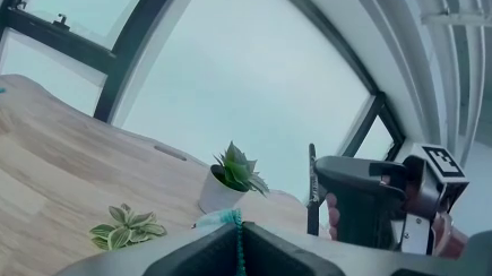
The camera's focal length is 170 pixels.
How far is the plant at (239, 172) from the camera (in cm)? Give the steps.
True span ≈ 13.4 cm
Opposite edges: (220, 157), (265, 193)
Span in pixels = √((265 - 220)² + (193 - 157)²) = 58 px
Distance = focal length · true span / span in pixels = 170 · 13.4 / 58 = 39.3 cm
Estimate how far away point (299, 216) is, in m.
0.649
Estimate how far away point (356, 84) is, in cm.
116.8
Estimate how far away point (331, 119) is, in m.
1.208
